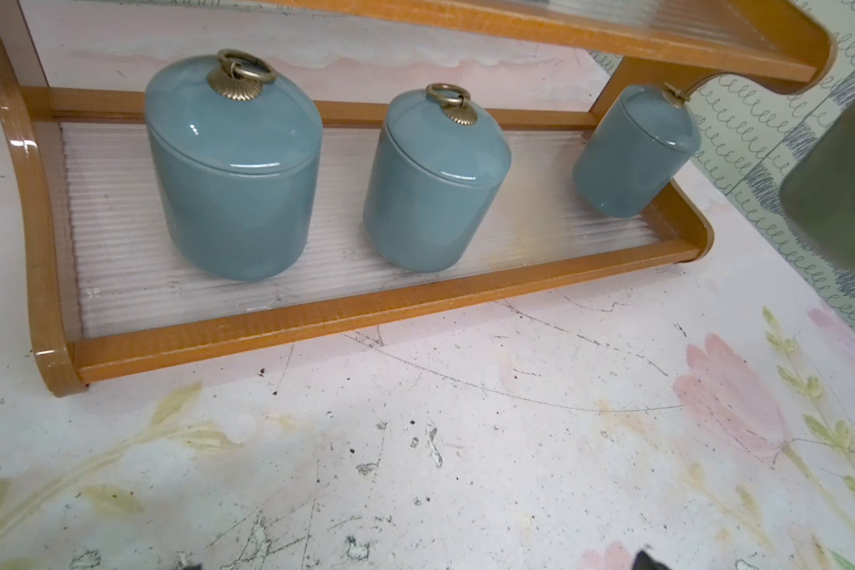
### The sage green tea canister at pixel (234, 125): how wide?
~7.3 centimeters

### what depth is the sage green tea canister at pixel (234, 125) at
~18.4 centimeters

